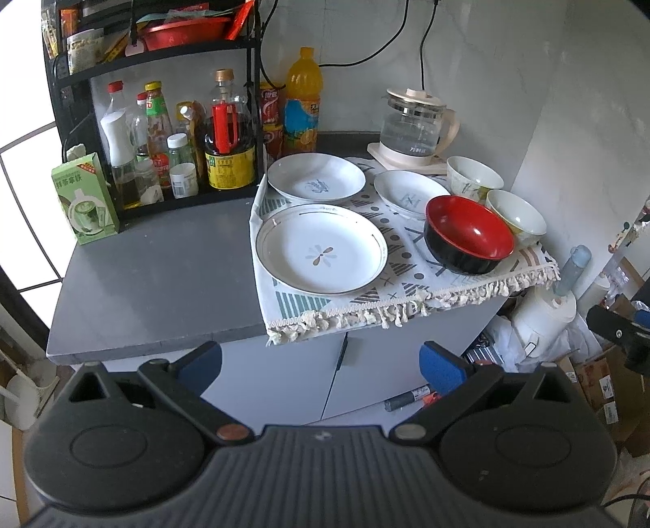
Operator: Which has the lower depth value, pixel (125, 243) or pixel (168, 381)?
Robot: pixel (168, 381)
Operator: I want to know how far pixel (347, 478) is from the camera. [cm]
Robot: 4.6
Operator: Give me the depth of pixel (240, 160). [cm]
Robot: 54.2
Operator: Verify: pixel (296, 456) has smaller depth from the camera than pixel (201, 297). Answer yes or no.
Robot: yes
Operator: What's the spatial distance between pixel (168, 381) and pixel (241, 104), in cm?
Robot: 55.9
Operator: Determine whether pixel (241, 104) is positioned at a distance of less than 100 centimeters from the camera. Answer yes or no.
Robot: yes
